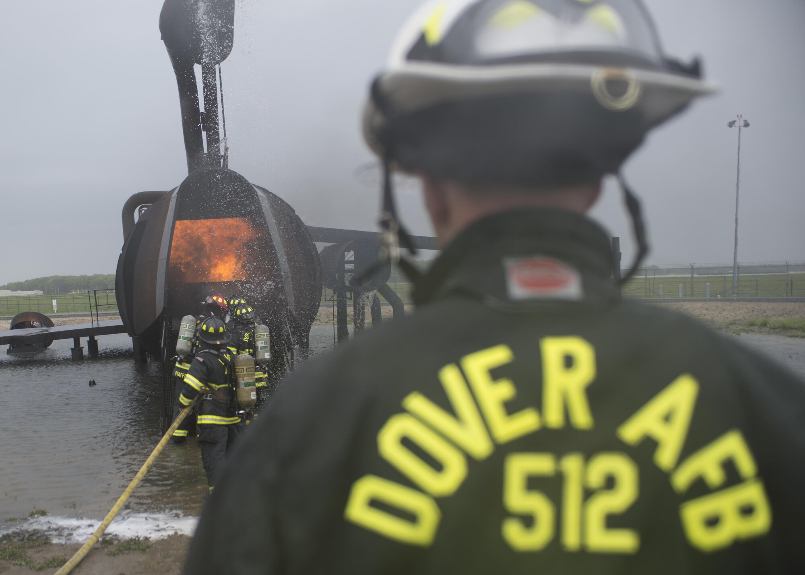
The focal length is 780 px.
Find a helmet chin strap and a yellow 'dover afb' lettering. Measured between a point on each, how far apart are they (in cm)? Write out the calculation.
Helmet chin strap: pixel (394, 228), depth ≈ 68.8 cm
Yellow 'dover afb' lettering: pixel (575, 475), depth ≈ 61.2 cm
Offset across the image ≈ 24.5 cm
Depth offset = 68.8 − 61.2 = 7.6 cm
Total distance = √(offset across the image² + depth offset²) = √(24.5² + 7.6²) = 25.7 cm
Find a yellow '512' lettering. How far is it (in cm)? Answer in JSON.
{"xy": [570, 502], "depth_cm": 61.0}
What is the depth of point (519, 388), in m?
0.616
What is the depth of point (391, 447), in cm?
61.6
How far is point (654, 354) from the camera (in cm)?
62.7
